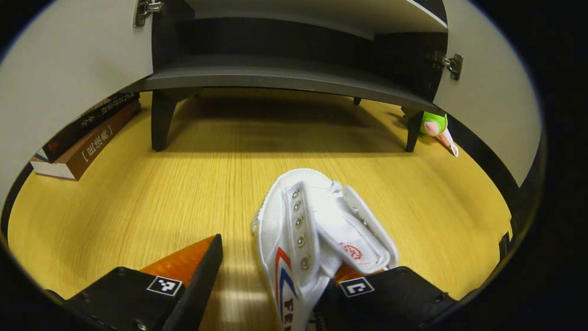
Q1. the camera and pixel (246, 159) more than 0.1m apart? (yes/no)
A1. Yes

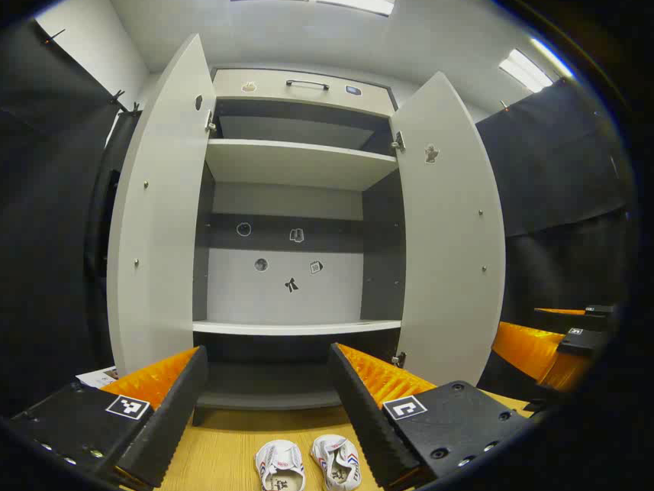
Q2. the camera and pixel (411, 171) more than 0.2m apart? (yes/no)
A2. Yes

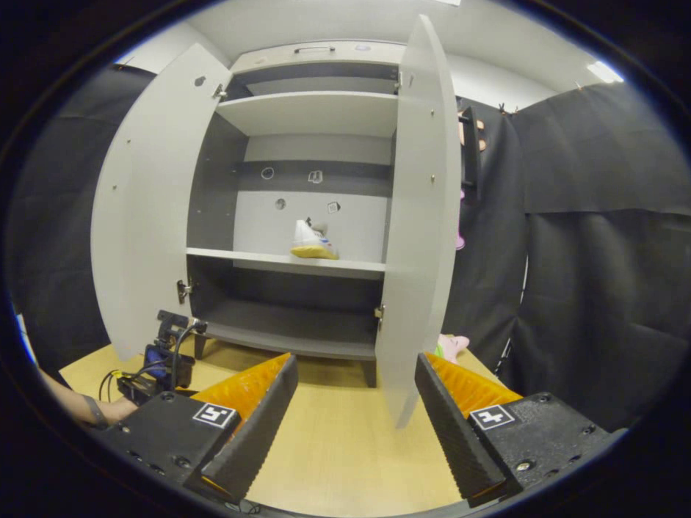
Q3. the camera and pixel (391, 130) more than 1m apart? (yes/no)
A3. No

